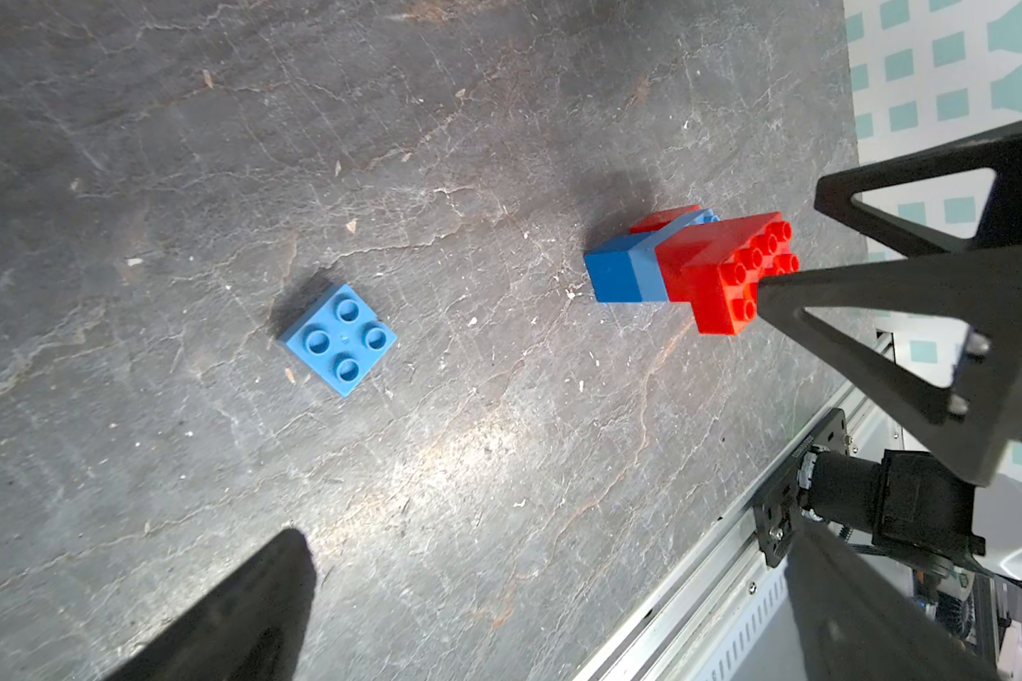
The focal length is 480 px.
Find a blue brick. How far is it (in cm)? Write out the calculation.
Location: (339, 339)
Opposite edges: (310, 309), (370, 369)
Span in pixels = √((370 - 310)² + (369 - 309)²) = 85 px
Physical span ≈ 3.3 cm
Distance from the camera = focal length · physical span / span in pixels = 480 · 3.3 / 85 = 18.6 cm
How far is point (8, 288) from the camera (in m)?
0.15
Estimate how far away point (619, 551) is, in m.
0.32
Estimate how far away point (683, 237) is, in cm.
26.6
